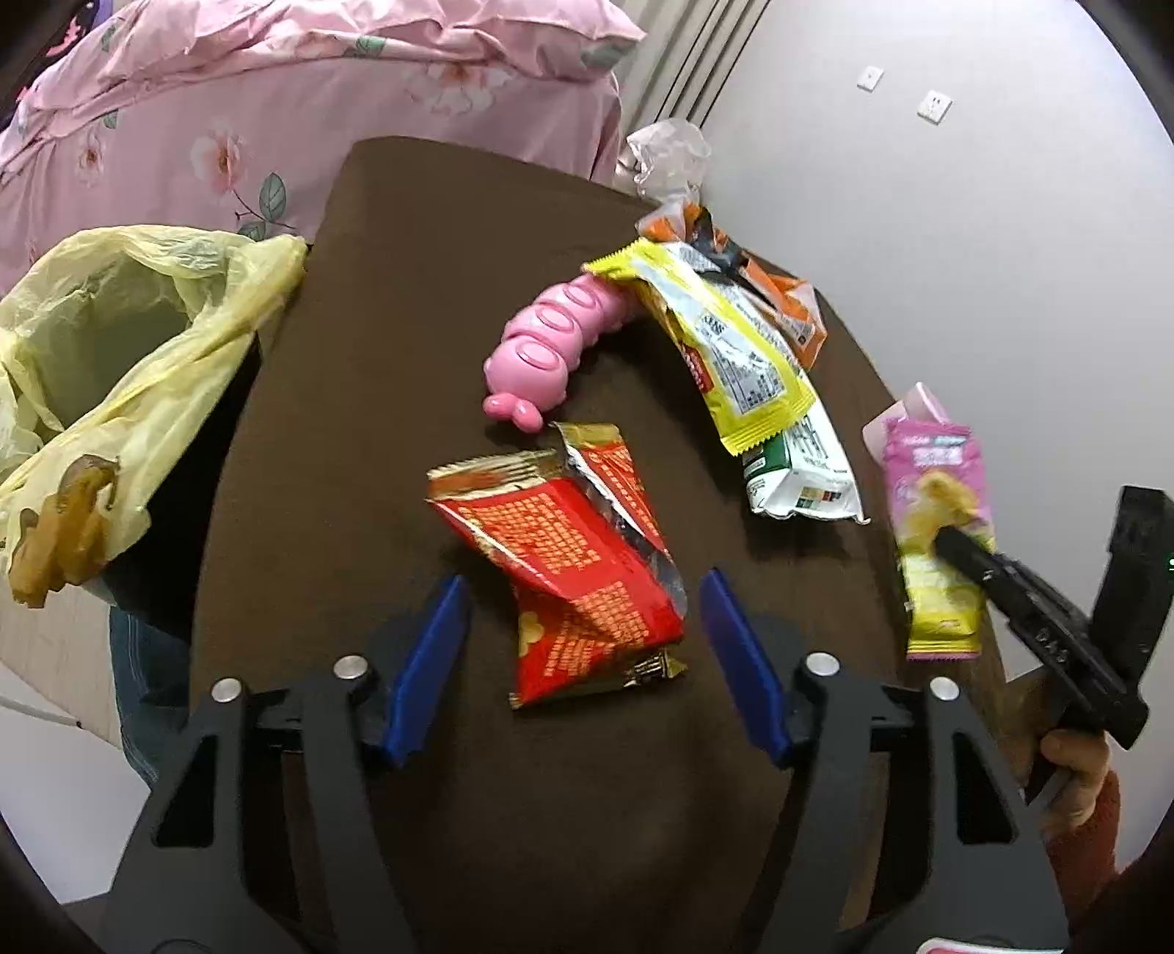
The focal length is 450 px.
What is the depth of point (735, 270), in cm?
27.1
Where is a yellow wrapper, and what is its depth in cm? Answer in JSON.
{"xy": [739, 359], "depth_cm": 18.3}
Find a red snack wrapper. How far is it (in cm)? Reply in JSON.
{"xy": [596, 607], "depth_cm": 10.7}
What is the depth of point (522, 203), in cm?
27.9
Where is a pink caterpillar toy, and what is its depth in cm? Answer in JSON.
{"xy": [544, 339], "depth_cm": 17.0}
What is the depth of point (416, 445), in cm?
14.6
